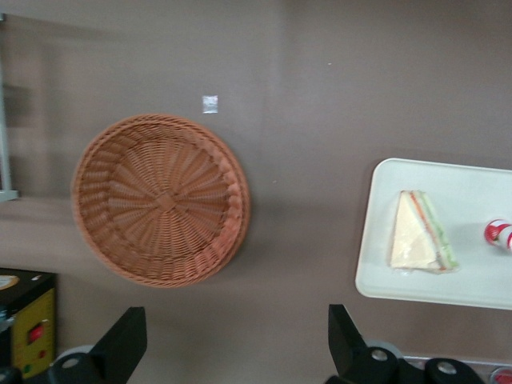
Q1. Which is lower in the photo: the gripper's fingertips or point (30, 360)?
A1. point (30, 360)

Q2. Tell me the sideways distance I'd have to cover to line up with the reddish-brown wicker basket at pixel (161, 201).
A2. left by 159 millimetres

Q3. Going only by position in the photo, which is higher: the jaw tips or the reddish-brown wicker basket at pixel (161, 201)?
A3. the reddish-brown wicker basket at pixel (161, 201)

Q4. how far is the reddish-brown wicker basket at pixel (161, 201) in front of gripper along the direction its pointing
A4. about 393 millimetres

